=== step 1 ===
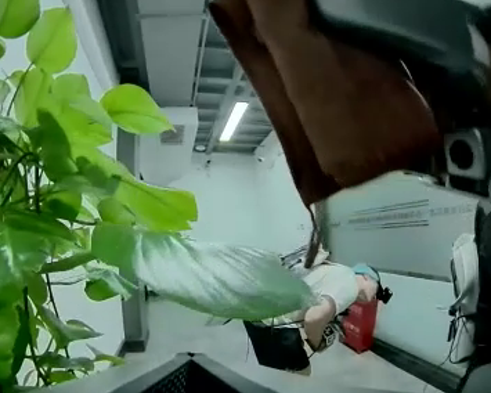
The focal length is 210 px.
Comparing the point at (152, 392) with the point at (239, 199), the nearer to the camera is the point at (152, 392).
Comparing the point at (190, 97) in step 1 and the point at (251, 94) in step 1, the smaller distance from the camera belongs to the point at (190, 97) in step 1.
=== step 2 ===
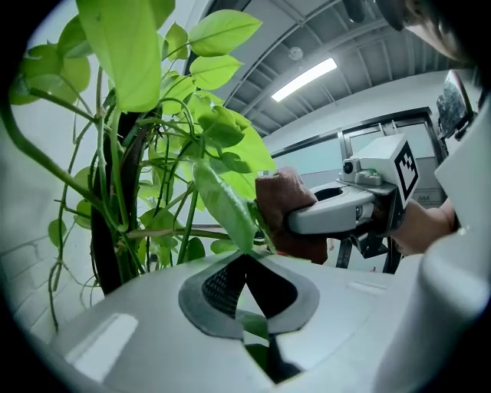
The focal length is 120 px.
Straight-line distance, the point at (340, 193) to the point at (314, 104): 10 feet.
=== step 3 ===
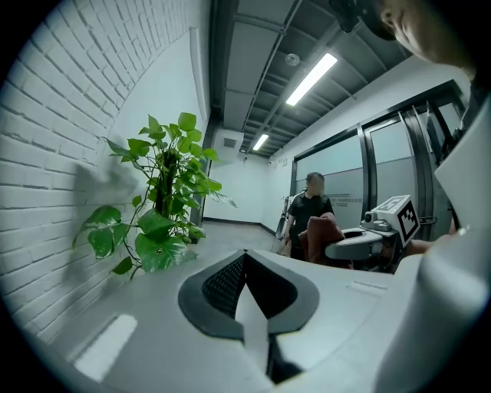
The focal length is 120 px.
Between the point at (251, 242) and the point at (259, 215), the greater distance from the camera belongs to the point at (259, 215).
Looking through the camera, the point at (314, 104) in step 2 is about 6 feet away.
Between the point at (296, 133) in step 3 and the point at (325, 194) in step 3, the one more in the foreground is the point at (325, 194) in step 3.
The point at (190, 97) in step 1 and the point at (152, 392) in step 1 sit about 10 feet from each other.
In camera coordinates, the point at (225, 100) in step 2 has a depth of 6 feet.
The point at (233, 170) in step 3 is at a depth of 16 feet.
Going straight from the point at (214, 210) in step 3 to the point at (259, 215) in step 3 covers 6 feet.
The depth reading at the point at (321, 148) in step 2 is 7 feet.
